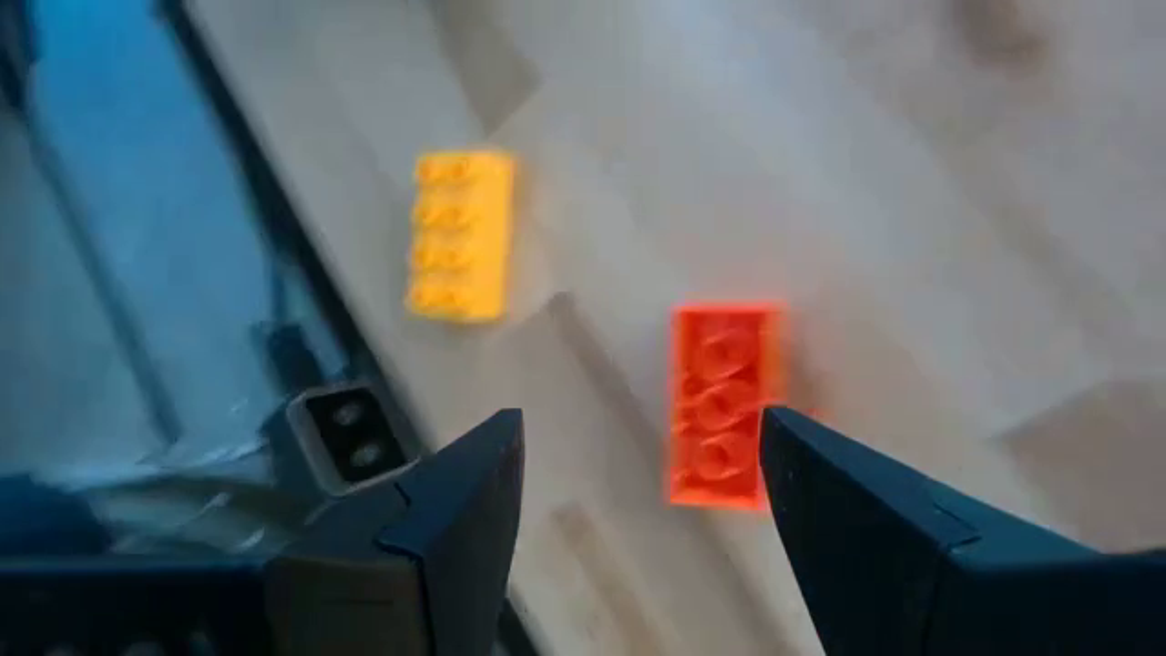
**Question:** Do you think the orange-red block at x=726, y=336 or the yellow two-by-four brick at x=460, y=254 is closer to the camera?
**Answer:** The orange-red block

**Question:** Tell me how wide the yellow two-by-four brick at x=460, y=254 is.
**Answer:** About 0.036 m

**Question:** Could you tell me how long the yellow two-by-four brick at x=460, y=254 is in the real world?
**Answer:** About 0.062 m

